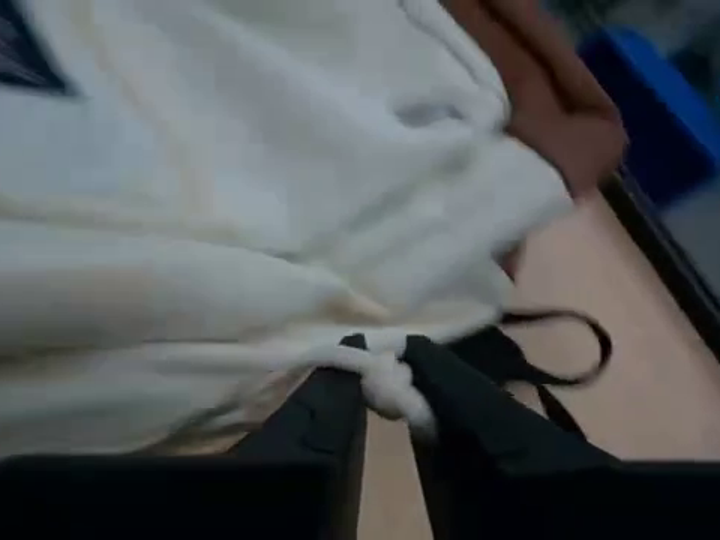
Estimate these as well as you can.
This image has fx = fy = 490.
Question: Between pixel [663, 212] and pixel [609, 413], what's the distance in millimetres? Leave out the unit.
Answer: 1101

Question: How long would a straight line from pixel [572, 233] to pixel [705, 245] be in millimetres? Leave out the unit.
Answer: 1984

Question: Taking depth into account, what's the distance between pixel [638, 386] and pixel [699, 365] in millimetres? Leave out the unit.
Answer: 72

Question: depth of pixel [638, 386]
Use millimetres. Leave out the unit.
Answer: 374

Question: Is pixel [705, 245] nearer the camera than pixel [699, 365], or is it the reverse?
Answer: pixel [699, 365]

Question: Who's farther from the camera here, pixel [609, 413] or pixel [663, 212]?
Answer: pixel [663, 212]

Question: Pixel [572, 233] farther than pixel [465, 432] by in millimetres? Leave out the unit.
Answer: 352

